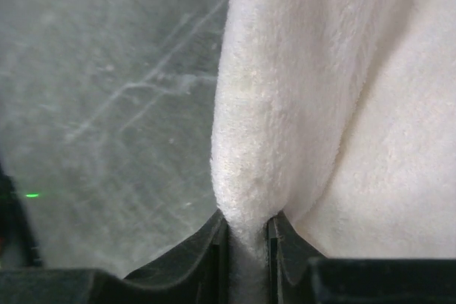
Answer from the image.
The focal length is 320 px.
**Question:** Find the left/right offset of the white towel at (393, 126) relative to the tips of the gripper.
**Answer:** right: 5.9 cm

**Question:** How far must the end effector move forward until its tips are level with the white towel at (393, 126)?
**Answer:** 1.9 cm

